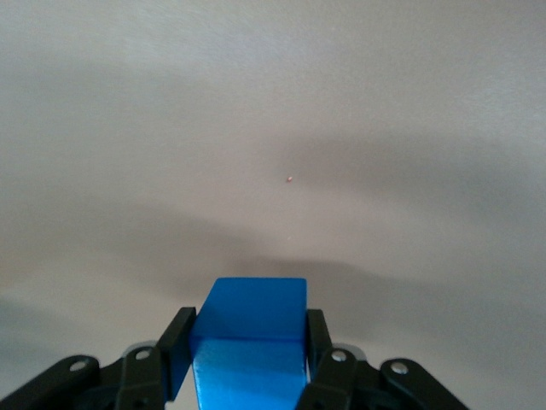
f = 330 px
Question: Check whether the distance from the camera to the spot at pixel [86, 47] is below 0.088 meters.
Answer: no

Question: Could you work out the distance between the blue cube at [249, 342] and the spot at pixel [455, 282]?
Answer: around 0.154 meters

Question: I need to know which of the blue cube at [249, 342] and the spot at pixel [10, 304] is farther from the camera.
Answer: the spot at pixel [10, 304]

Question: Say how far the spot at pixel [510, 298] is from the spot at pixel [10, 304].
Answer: around 0.386 meters

